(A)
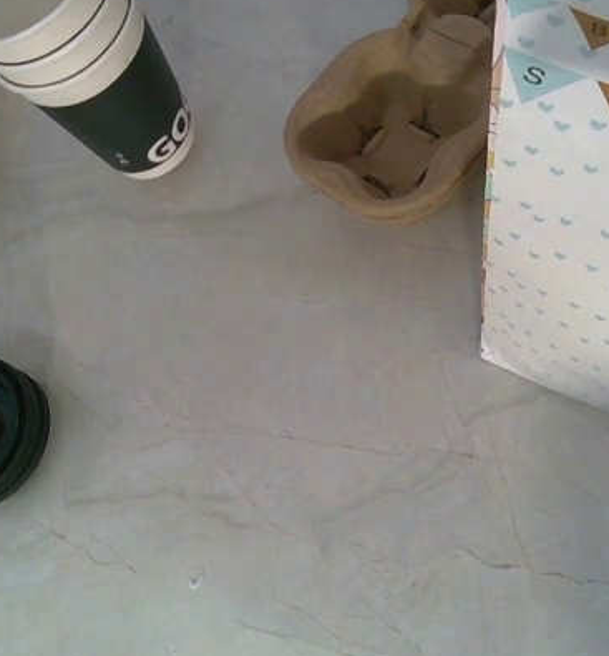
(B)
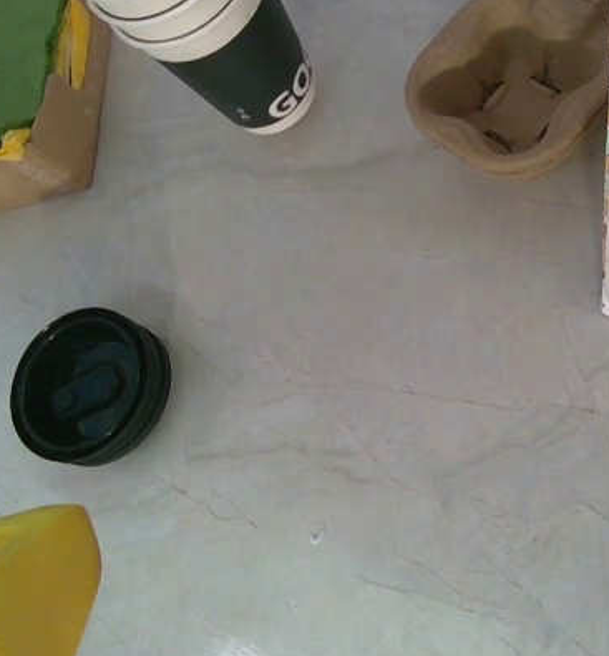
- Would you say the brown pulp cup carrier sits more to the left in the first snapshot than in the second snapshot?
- yes
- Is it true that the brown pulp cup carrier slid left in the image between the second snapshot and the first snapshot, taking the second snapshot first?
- yes
